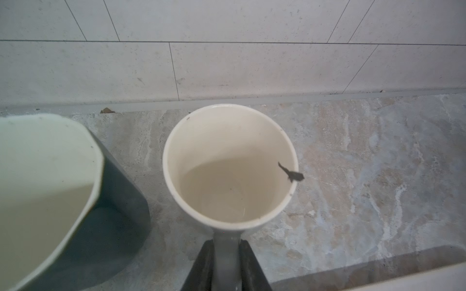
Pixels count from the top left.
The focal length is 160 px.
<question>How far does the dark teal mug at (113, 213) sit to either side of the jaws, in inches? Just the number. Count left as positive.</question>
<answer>2.3</answer>
